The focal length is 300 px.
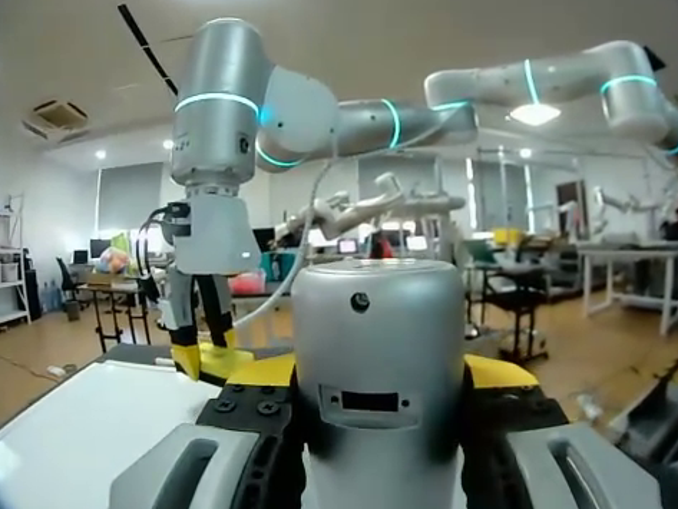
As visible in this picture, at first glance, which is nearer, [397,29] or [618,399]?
[618,399]

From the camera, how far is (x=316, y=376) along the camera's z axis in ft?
0.258

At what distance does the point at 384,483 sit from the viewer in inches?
2.73

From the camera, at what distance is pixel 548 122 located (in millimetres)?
3357

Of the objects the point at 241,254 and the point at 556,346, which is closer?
the point at 241,254

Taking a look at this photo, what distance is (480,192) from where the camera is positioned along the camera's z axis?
438.2cm

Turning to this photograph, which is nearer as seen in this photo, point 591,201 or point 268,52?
point 268,52

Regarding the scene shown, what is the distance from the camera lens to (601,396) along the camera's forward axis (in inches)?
43.29

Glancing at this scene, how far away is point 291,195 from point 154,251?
7.984 feet

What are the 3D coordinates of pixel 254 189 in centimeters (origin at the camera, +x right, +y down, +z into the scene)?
(-133.5, -97.2, 453.6)

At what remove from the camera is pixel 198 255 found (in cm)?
26.5

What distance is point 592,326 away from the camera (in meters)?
2.108

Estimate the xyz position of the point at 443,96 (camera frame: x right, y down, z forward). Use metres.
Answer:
(0.201, -0.316, 0.522)

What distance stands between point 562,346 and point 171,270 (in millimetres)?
2643

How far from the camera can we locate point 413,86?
9.705 feet

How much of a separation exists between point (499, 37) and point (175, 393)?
2.999 metres

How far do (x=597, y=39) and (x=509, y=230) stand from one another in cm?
319.7

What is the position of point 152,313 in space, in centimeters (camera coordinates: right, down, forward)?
(-255.0, 82.6, 351.4)

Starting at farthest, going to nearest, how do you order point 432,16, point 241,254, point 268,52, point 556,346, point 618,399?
point 268,52
point 556,346
point 432,16
point 618,399
point 241,254

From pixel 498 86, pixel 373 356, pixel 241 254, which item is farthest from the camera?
pixel 498 86

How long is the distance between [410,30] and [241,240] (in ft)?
8.402

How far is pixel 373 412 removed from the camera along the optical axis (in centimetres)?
7.2

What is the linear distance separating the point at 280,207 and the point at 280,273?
3.063 metres
